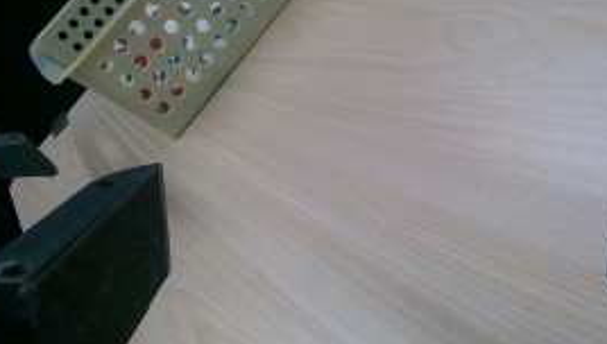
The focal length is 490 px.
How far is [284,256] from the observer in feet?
0.725

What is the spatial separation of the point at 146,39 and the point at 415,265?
0.765 ft

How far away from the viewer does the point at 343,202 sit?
0.706 feet

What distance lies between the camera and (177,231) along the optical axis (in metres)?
0.290

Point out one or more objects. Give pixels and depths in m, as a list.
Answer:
- basket [200,1]: 0.329 m

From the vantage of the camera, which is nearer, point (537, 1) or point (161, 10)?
point (537, 1)

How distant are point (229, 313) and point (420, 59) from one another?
0.147 m

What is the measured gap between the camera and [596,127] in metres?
0.156

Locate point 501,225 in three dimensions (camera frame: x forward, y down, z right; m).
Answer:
(0.160, 0.018, 0.066)

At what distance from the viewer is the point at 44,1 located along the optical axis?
100.8cm

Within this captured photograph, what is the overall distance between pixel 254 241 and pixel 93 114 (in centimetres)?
35.3

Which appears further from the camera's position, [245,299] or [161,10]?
[161,10]

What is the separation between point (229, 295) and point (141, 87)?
165mm

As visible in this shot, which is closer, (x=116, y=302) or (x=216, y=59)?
(x=116, y=302)

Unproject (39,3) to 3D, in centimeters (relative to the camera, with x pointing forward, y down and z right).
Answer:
(100.7, -34.0, -52.8)

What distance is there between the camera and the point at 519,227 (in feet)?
0.512

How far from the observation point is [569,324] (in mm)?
132

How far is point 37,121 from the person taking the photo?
1.082 m
